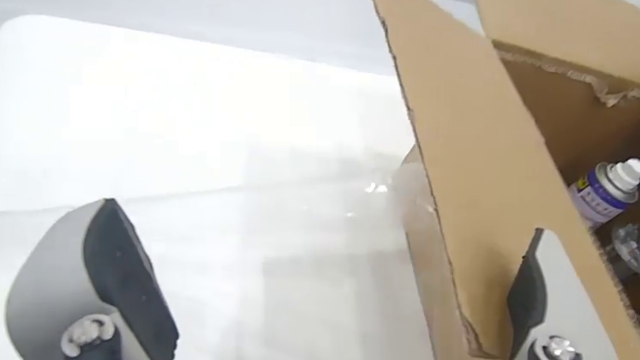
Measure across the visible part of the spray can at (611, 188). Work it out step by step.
True span ≈ 4.4 cm
Endpoints: (596, 166), (625, 209)
Apparent span = √((625 - 596)² + (209 - 166)²) = 52 px
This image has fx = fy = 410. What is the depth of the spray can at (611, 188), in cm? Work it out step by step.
Depth = focal length · true span / apparent span = 410 · 4.4 / 52 = 34.7 cm
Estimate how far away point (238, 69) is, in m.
0.43
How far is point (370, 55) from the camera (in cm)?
166.7
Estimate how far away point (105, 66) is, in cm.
37.7
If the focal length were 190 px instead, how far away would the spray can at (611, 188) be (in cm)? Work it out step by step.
Depth = focal length · true span / apparent span = 190 · 4.4 / 52 = 16.1 cm
